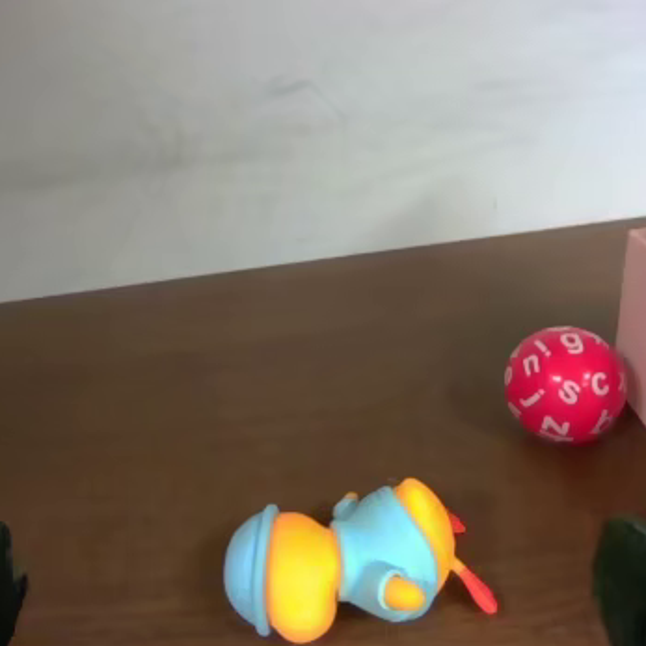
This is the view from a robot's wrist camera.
### Picture this frame reflected across its vertical center line. On which side of the duck toy, left or right, does the red numbered ball land?
left

### Would you disagree or agree that, from the camera's view, the red numbered ball is not on the gripper's right?
disagree

### If the photo were read like a map with north at the top, which of the duck toy or the red numbered ball would be further south?
the duck toy

